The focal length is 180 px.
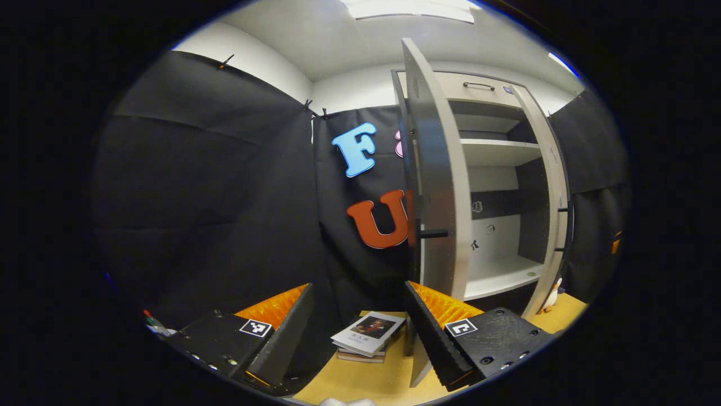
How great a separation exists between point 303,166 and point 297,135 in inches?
7.96

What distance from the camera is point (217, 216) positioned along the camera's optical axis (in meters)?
0.467

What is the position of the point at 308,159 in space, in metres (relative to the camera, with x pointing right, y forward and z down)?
(-0.292, 0.955, -0.293)

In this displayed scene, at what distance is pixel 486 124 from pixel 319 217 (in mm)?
969

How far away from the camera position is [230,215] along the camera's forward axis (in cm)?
52.2

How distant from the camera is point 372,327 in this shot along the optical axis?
1.791ft

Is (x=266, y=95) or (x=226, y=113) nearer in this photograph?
(x=226, y=113)

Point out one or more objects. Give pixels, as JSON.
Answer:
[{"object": "worktop", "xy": [372, 383]}]

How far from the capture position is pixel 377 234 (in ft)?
3.145

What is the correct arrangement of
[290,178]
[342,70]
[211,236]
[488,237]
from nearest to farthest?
1. [211,236]
2. [488,237]
3. [290,178]
4. [342,70]

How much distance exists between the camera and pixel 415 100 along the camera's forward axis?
0.297 m

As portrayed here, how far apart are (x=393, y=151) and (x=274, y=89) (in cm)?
76.1

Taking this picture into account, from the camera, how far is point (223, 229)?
488 mm

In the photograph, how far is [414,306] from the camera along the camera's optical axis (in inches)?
4.43

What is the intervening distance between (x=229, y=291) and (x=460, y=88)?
107.1 centimetres

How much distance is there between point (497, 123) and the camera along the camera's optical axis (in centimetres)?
43.4

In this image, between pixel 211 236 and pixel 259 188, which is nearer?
pixel 211 236

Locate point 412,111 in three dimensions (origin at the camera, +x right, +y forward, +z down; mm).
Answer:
(124, 362, -255)
